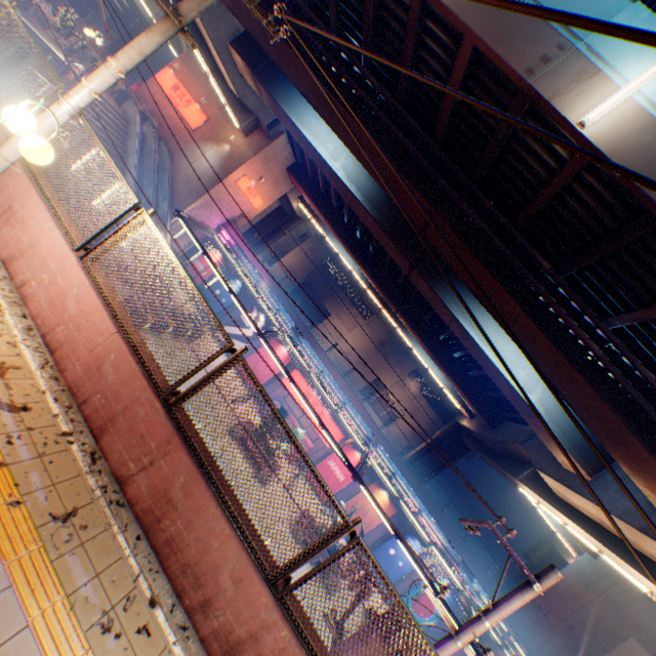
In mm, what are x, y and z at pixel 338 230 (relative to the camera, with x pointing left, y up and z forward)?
(-913, 8300, 27812)

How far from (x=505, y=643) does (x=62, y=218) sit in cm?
2857

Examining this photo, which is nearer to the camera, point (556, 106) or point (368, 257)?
point (556, 106)

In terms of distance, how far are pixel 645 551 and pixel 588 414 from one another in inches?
207

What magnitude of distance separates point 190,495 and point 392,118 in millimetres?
11567

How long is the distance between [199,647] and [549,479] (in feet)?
54.6

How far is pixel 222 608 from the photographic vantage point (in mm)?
3785

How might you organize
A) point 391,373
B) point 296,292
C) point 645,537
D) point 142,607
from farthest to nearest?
point 296,292
point 391,373
point 645,537
point 142,607

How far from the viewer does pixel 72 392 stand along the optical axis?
4.42 metres

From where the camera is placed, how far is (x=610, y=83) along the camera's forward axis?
6.28 m

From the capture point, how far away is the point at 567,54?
647 cm

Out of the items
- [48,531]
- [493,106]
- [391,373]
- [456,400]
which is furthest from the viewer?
[391,373]

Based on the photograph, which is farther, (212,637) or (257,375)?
(257,375)

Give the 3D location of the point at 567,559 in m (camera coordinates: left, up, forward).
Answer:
(-20.52, -19.82, 28.12)

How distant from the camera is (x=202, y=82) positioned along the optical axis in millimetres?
27500

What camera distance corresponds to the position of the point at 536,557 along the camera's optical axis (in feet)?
103

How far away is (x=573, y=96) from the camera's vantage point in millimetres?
6344

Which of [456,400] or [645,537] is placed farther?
[456,400]

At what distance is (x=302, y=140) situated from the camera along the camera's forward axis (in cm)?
1789

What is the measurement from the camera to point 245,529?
3.83 meters

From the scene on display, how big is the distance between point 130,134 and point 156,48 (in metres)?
23.5

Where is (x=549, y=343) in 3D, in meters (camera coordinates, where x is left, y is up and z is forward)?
(-6.15, -0.44, 9.09)

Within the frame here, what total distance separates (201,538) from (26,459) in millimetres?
2065
